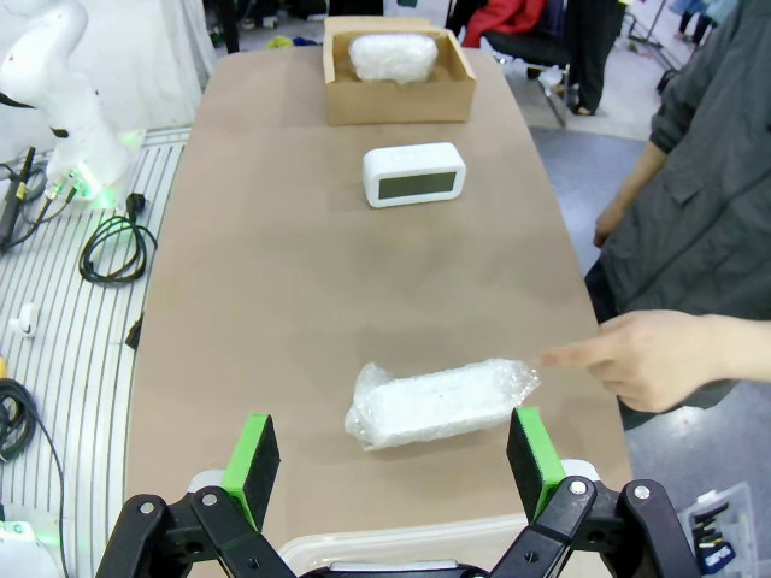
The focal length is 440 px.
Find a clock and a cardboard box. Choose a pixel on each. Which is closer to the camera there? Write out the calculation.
Clock: pixel (418, 174), depth ≈ 56.7 cm
Cardboard box: pixel (442, 99), depth ≈ 66.8 cm
Comparison: 56.7 < 66.8
Answer: clock
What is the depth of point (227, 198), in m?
0.609
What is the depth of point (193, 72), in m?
1.795
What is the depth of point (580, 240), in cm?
176.8
